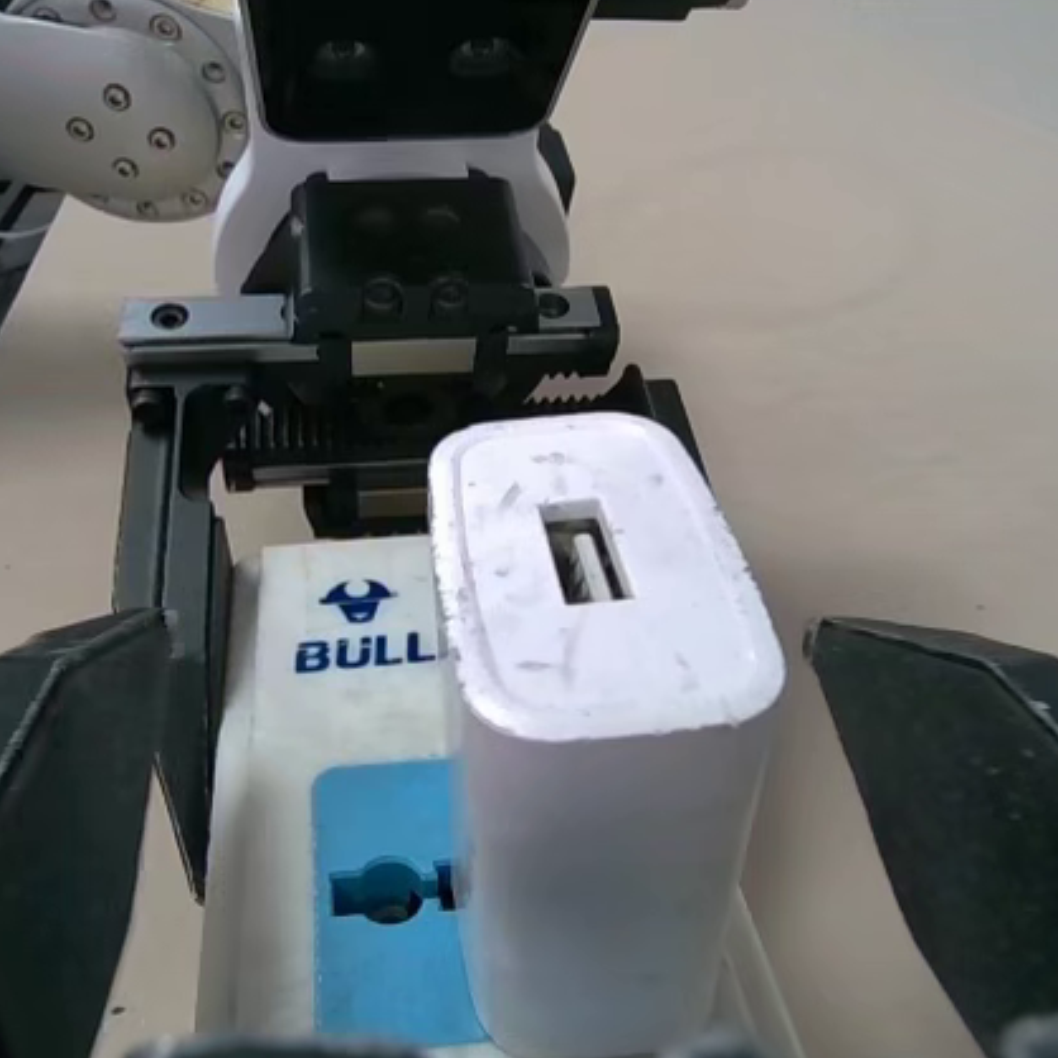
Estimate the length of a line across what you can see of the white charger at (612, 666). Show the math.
Real size ≈ 6.0 cm
Edges: (594, 413), (641, 1054)
Size in the image = √((641 - 594)² + (1054 - 413)²) = 643 px
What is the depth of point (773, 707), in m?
0.071
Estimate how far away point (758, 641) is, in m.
0.075
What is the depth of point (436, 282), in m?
0.153
